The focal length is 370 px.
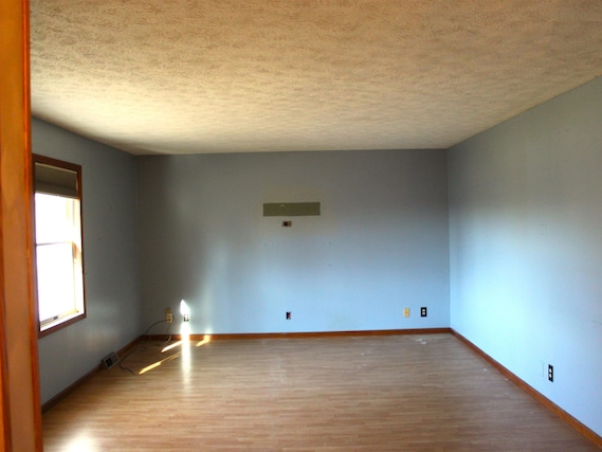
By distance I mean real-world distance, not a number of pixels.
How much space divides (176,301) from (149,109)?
2.88 m

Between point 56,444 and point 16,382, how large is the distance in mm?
2602

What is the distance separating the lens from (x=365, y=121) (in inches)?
133

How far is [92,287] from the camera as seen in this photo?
12.8ft

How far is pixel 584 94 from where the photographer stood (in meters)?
2.46

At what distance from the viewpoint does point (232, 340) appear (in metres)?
4.95

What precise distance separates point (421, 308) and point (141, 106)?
4.09 meters

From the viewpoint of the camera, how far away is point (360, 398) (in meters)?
3.19

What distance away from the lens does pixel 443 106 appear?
2931 mm

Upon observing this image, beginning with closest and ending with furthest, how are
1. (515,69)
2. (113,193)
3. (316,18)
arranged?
(316,18) → (515,69) → (113,193)

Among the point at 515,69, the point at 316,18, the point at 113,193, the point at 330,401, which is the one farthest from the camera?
the point at 113,193

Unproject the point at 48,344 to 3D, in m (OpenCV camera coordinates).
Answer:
(-2.13, 1.00, 3.18)

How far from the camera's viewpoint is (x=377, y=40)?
70.5 inches

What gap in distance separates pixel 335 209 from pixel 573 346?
3.01 metres

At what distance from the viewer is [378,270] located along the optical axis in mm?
4980

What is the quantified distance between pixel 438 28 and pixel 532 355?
9.27 feet

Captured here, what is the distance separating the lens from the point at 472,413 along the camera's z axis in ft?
9.47

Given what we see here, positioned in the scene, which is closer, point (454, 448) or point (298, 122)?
point (454, 448)

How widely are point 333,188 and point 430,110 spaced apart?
2.08 metres

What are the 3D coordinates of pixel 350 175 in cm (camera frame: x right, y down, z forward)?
(67, -68, 498)

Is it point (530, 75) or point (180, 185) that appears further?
point (180, 185)

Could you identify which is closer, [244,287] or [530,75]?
[530,75]

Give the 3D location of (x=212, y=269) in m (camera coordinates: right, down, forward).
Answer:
(-1.18, 0.58, 4.99)
